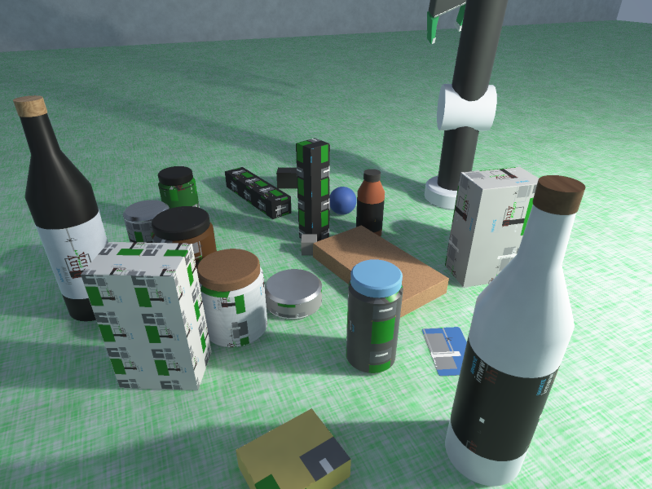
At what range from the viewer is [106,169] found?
113.0 cm

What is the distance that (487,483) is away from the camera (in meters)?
0.435

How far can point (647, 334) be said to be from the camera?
0.618 meters

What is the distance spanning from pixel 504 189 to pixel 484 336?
12.89 inches

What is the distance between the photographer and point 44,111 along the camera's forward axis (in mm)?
522

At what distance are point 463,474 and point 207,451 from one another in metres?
0.260

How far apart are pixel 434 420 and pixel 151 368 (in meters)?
0.327

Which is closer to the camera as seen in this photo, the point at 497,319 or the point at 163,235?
the point at 497,319

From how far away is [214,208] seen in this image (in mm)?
945

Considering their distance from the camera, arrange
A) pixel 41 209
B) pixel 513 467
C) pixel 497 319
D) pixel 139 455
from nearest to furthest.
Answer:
pixel 497 319 < pixel 513 467 < pixel 139 455 < pixel 41 209

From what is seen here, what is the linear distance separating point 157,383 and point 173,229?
0.191 m

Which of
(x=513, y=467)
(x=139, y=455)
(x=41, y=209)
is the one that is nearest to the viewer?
(x=513, y=467)

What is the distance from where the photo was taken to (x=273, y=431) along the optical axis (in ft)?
1.487

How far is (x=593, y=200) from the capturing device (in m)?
0.977

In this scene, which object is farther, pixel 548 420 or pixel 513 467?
pixel 548 420

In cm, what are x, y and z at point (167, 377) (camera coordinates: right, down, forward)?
(-18.5, 15.6, 52.4)

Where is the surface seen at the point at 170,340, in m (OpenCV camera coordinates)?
(-0.170, 0.105, 0.493)

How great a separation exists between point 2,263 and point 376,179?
2.148 feet

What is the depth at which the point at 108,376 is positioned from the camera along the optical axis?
0.552m

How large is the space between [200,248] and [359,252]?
0.263 meters

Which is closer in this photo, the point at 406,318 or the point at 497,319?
the point at 497,319

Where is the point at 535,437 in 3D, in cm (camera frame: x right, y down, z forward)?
(22.5, 20.7, 48.2)

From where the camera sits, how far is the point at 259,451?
434 mm
